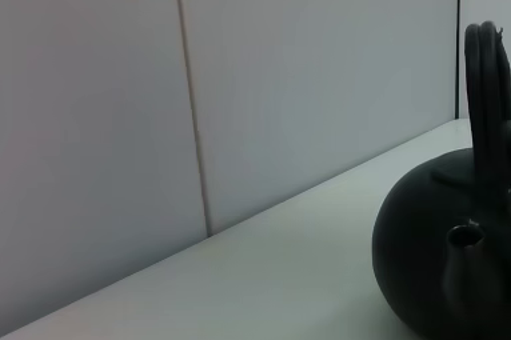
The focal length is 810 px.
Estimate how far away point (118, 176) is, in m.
0.503
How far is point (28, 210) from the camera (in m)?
0.456
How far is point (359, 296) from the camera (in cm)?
47.8
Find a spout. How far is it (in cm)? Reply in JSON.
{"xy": [472, 283], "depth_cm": 35.2}
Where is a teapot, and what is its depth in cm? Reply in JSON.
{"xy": [508, 247], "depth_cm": 34.9}
